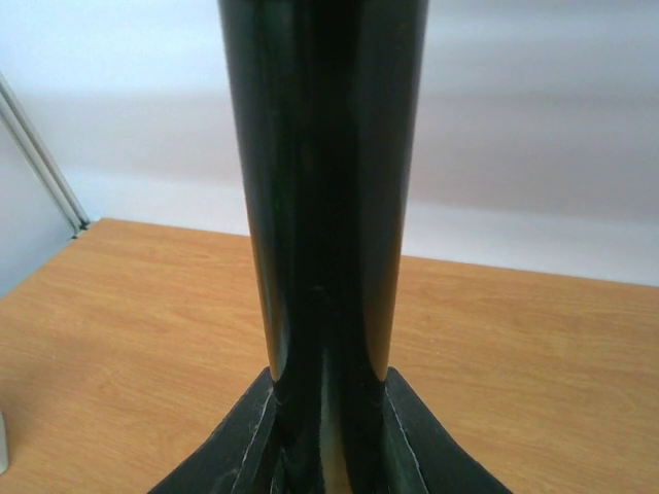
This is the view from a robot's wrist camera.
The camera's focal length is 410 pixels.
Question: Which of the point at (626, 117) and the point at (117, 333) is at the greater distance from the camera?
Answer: The point at (117, 333)

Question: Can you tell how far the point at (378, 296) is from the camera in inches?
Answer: 2.5 inches

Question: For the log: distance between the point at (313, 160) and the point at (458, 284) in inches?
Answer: 22.4 inches

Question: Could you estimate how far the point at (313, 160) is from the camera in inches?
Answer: 1.9 inches

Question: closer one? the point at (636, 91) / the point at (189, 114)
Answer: The point at (636, 91)

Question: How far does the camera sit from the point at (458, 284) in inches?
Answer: 22.9 inches

